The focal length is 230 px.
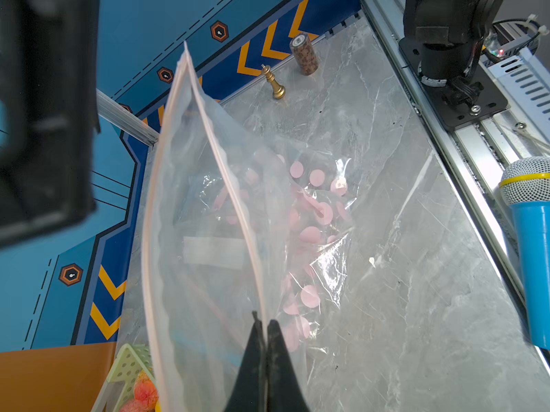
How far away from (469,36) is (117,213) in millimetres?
799

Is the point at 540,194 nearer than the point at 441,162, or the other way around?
the point at 540,194

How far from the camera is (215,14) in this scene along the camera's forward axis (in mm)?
532

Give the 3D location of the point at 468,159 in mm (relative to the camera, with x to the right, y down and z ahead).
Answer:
(260, -59, 320)

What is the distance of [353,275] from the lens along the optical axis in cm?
33.6

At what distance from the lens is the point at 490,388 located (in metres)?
0.242

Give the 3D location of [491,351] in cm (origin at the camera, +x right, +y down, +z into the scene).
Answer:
(22.4, 14.1, 25.0)

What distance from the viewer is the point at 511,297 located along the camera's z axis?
256mm

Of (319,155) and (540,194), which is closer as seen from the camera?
(540,194)

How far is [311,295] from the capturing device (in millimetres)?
354

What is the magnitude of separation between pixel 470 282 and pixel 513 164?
13.1 centimetres

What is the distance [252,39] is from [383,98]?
0.383 m

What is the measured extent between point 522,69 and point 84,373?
0.916 meters

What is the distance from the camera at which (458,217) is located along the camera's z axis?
0.986 ft

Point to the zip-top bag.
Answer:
[202, 221]

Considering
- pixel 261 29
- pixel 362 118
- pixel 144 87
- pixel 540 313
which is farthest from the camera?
pixel 144 87

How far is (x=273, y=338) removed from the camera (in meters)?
0.082

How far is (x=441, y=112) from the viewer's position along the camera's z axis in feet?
1.127

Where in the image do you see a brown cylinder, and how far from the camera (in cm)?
(303,53), 46.8 cm
